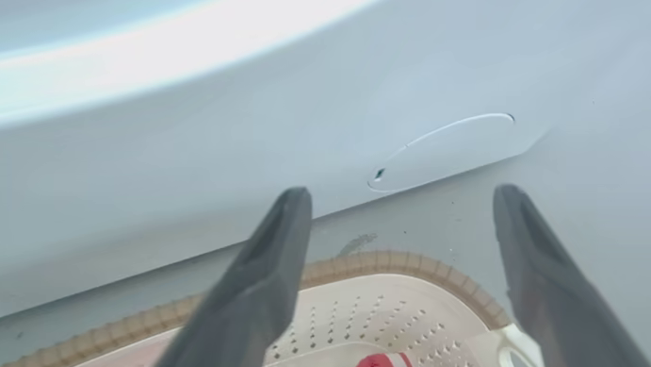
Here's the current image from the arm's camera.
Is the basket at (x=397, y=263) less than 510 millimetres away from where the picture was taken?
Yes

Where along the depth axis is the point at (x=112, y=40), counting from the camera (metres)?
0.170 metres

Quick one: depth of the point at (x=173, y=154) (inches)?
8.5 inches

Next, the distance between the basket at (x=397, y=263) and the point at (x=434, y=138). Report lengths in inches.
3.5 inches

